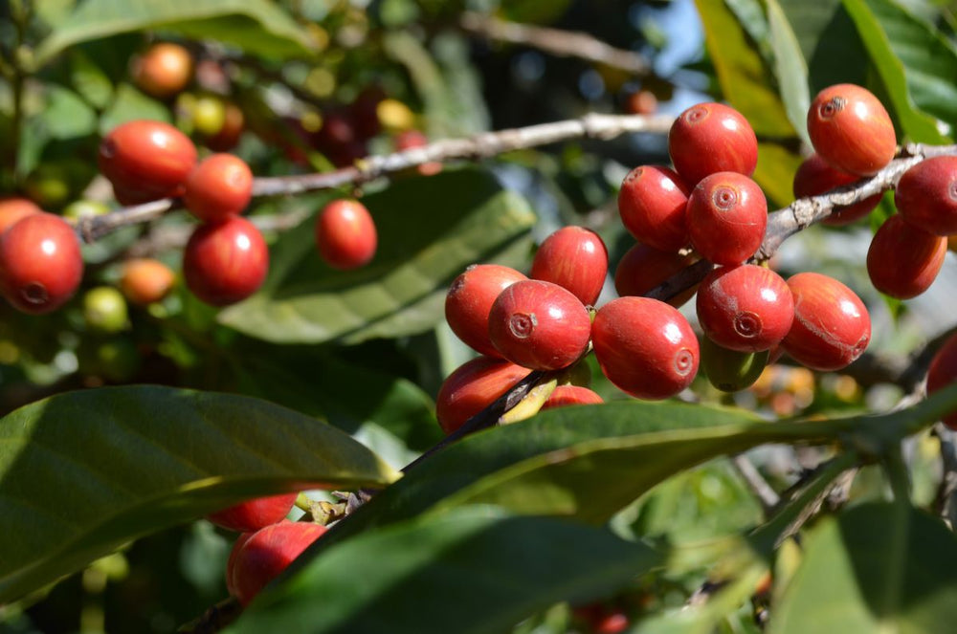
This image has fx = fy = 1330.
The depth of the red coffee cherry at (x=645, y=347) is 168 mm.
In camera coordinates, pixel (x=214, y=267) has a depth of 246 mm.
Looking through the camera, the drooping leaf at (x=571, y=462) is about 142 mm away.
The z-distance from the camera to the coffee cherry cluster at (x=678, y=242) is 187 mm.
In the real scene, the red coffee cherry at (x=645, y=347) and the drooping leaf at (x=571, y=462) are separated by 31 mm, point to point.
